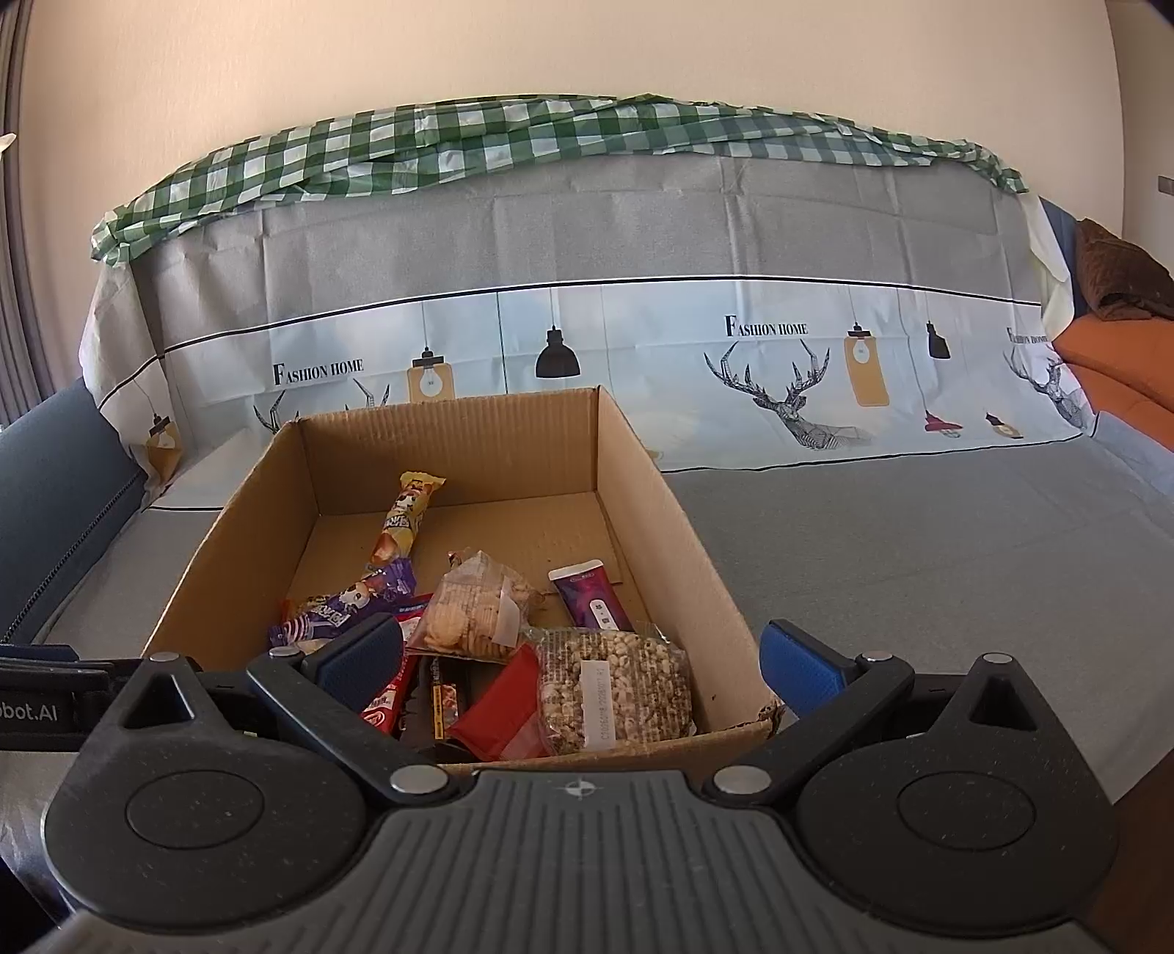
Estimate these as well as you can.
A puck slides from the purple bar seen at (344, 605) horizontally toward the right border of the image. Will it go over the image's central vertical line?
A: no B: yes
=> B
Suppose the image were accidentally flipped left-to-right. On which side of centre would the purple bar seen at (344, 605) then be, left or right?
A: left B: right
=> B
